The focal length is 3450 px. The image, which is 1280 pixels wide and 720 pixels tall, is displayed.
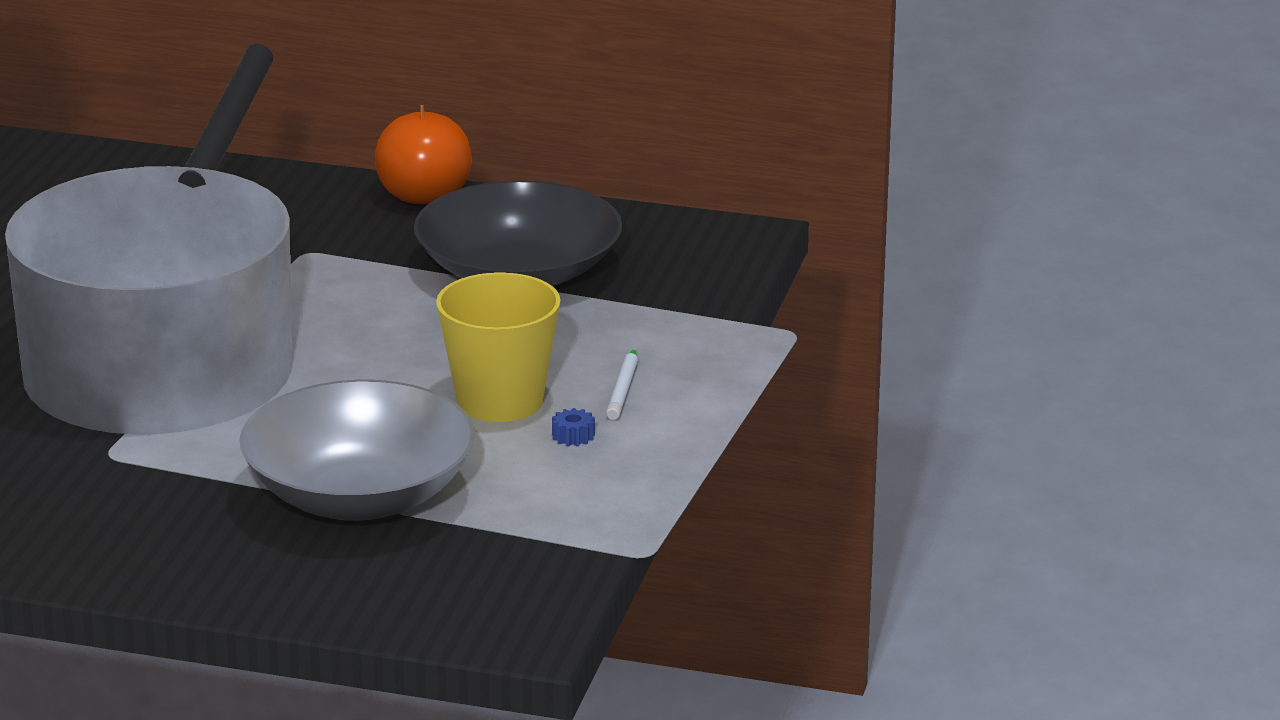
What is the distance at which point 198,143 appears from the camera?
2558 mm

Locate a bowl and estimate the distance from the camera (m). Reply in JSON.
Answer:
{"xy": [357, 447], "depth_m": 2.382}

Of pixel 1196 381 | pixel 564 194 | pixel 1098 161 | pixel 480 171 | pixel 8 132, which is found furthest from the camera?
pixel 1098 161

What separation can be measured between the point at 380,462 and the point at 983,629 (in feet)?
3.661

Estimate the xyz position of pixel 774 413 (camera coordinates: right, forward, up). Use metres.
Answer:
(0.122, 3.126, -0.048)

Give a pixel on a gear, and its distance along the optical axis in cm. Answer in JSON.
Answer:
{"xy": [573, 427], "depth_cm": 239.7}

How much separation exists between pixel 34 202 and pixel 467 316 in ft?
1.065

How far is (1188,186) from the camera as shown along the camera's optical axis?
13.879 feet

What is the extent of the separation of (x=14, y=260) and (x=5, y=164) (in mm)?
421

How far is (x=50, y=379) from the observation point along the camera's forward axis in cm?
241.9

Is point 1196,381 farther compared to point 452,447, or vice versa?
point 1196,381

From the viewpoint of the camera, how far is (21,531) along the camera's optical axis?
90.49 inches

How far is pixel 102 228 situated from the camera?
8.327 feet

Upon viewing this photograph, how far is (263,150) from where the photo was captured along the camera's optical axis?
3138 mm

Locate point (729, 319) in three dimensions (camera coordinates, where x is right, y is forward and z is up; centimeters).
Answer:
(6.7, 257.2, 3.0)

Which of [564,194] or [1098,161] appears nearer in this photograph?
[564,194]

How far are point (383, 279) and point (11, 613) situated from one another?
501 millimetres

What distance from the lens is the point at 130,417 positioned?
2.407 meters

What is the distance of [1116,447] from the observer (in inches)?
144.09
